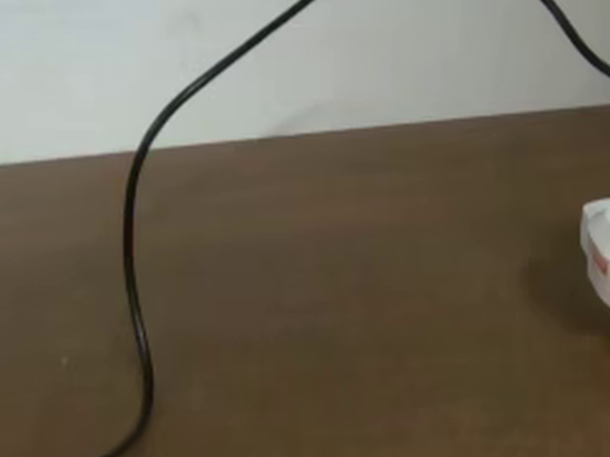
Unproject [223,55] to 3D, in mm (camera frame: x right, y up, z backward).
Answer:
(-61, 130, -603)

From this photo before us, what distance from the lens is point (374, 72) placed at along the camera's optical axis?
61.3 centimetres

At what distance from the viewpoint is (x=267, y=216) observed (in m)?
0.52

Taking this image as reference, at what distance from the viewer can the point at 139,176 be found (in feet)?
1.95

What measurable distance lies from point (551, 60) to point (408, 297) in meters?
0.28

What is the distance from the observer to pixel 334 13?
0.59m

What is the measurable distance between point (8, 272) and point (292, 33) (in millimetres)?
267

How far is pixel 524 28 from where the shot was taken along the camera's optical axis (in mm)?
597

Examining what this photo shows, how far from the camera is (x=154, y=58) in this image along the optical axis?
602 millimetres

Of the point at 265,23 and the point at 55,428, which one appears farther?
the point at 265,23

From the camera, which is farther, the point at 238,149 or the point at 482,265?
the point at 238,149

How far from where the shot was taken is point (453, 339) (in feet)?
1.29

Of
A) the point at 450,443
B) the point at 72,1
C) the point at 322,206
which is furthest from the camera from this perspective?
the point at 72,1

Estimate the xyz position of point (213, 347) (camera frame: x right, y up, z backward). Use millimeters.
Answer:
(-47, -60, -408)

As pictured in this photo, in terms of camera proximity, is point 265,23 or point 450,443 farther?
point 265,23

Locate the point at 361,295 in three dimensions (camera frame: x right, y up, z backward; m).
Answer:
(0.031, -0.036, -0.435)

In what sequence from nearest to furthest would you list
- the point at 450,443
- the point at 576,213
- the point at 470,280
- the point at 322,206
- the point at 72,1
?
the point at 450,443 → the point at 470,280 → the point at 576,213 → the point at 322,206 → the point at 72,1

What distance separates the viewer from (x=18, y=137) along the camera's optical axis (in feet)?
2.07

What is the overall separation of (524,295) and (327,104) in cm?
26.1

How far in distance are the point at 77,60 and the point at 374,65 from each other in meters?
0.22

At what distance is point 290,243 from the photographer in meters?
0.49

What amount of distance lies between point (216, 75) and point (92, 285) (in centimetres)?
21.4

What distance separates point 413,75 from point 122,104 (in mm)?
226
